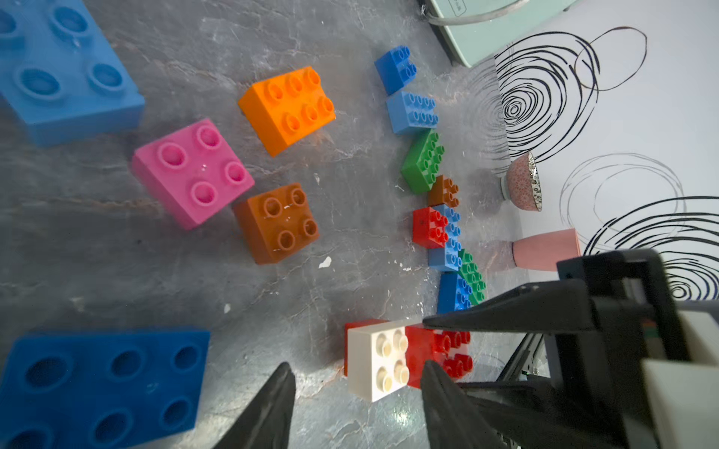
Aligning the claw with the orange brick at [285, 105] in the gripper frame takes 3.9 centimetres left and 8.2 centimetres up.
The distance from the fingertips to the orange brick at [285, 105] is 12.7 centimetres.
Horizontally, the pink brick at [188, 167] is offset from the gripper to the left.
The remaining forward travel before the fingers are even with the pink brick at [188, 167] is 3.7 centimetres.
